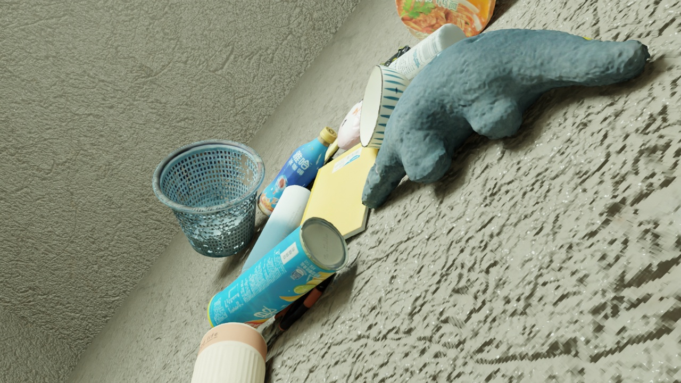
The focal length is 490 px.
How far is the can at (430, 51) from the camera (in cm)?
76.4
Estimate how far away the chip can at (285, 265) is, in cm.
60.9
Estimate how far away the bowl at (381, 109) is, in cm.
69.6
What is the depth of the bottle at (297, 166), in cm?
95.3
